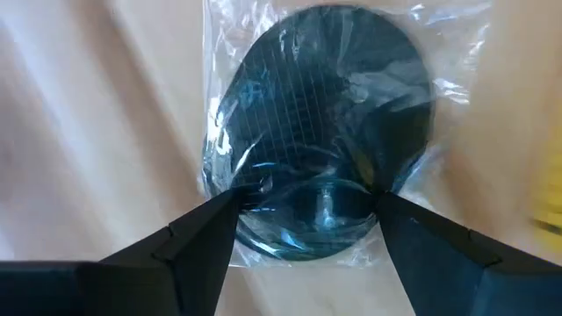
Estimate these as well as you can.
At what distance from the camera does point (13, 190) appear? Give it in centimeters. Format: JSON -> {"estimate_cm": 11.6}
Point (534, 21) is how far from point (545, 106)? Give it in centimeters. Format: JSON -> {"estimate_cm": 3.4}
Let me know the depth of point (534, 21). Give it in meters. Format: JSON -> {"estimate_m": 0.112}
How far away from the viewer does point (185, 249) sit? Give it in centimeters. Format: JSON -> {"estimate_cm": 6.4}
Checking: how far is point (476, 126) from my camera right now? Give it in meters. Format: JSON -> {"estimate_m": 0.116}
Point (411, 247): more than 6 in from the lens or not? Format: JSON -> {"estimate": false}
